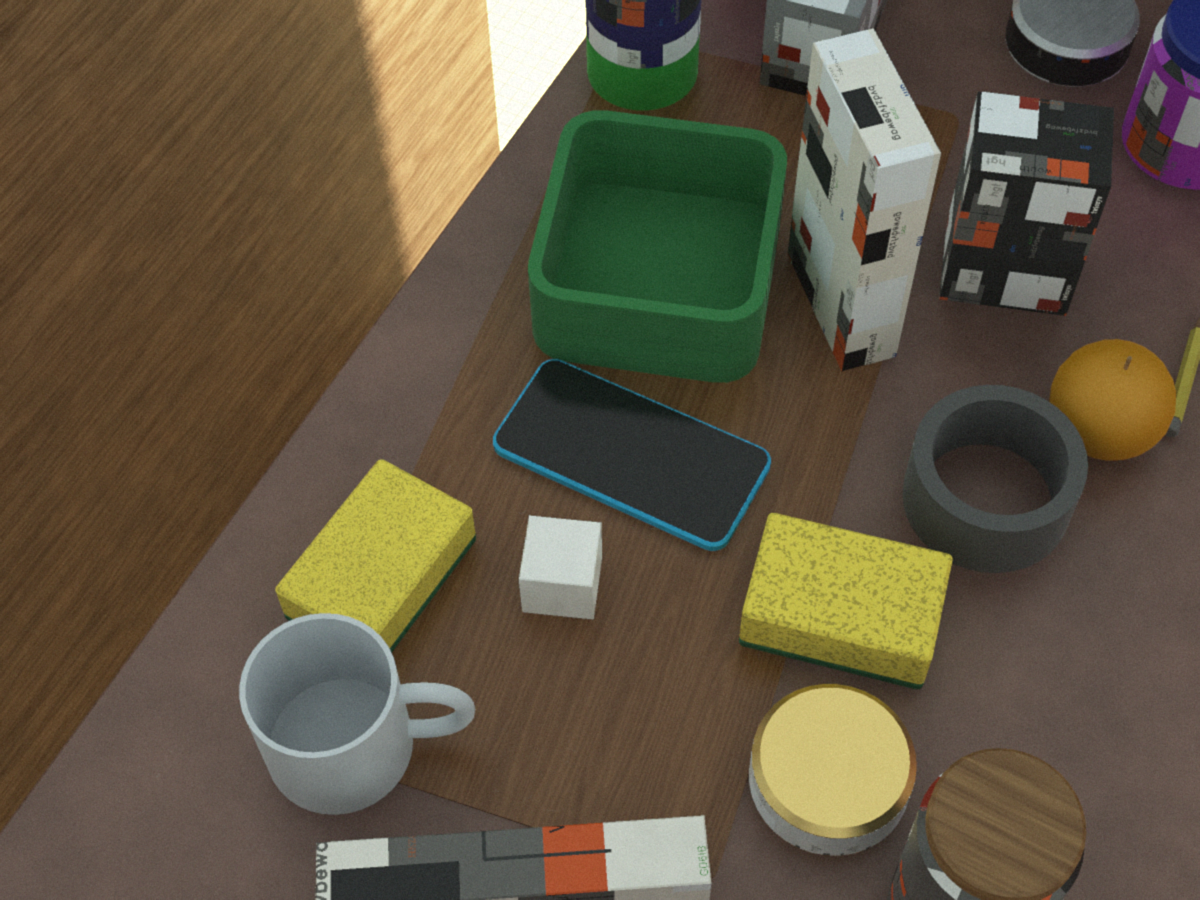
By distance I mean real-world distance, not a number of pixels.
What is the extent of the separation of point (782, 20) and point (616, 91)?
0.12m

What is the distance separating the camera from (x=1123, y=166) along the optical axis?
117.9 cm

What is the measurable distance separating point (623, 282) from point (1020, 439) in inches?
10.38

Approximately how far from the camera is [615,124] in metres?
1.12

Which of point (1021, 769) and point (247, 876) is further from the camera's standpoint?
point (247, 876)

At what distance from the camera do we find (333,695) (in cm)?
98.0

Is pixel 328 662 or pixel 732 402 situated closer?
pixel 328 662

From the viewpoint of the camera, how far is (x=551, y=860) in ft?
2.91

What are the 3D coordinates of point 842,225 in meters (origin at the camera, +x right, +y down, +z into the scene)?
(0.137, -0.127, 1.017)

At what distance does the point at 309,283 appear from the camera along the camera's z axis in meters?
1.73

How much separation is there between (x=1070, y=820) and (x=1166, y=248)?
1.562ft

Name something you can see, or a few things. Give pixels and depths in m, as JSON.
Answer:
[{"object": "sponge", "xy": [845, 600], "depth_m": 0.968}, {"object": "can", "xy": [1072, 39], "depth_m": 1.193}]

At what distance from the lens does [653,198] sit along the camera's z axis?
3.820 feet

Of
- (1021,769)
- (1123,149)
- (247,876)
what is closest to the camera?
(1021,769)

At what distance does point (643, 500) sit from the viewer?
103.8cm

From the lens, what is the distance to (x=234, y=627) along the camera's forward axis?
3.312 ft

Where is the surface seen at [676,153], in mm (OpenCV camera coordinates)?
(48, -188, 1134)

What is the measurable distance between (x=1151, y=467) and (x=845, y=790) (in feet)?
0.97
